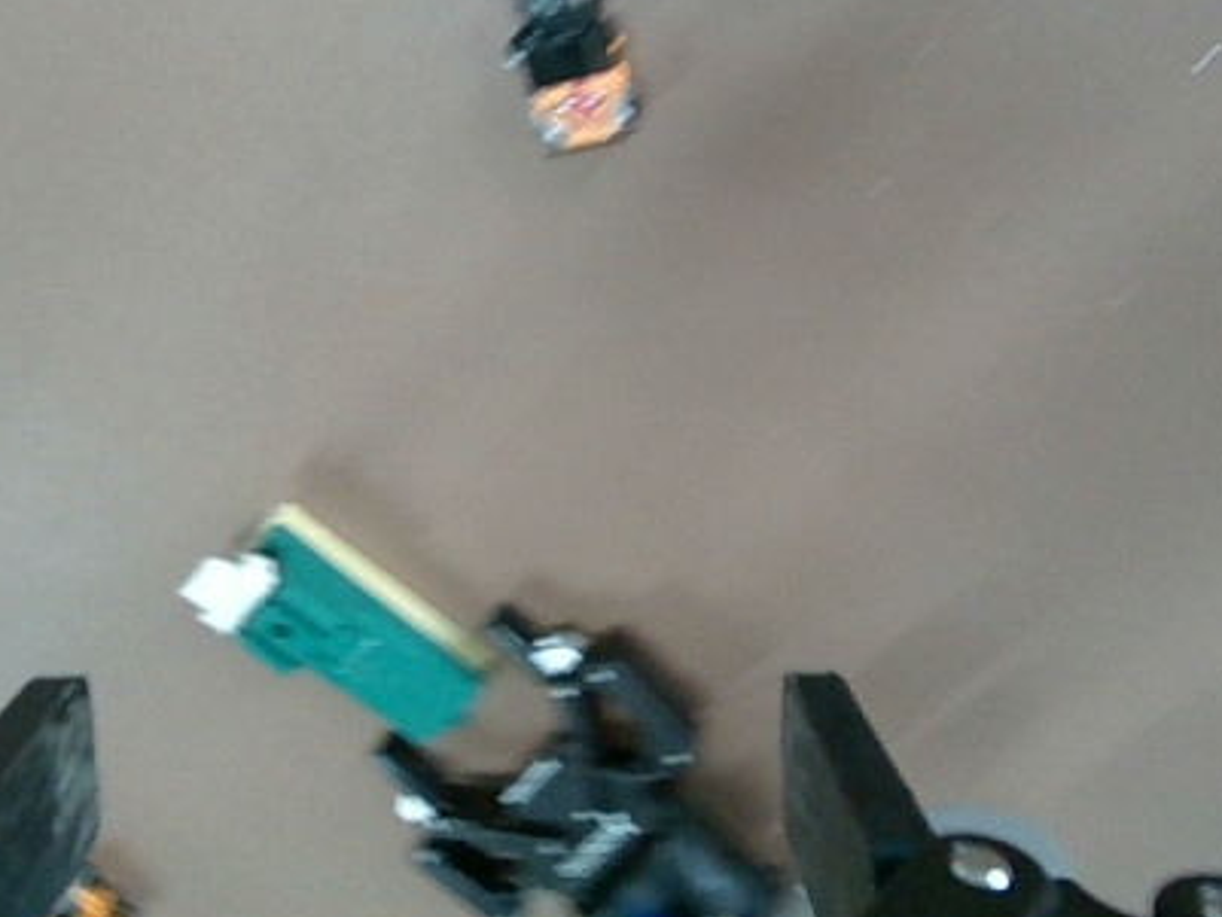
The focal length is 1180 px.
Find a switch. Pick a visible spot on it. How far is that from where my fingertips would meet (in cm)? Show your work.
Where the fingertips would meet: at (438, 714), depth ≈ 16.4 cm
Switch: at (333, 623), depth ≈ 49.6 cm
Forward = object depth - fingertip depth = 49.6 - 16.4 = 33.2 cm
Right of the fingertips ≈ -6.6 cm
Down from the fingertips ≈ 8.3 cm
Total distance = √(forward² + right² + down²) = √(33.2² + (-6.6)² + 8.3²) = 34.9 cm
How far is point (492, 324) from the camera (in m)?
0.484
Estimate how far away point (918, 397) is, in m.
0.472
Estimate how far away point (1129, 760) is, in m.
0.519
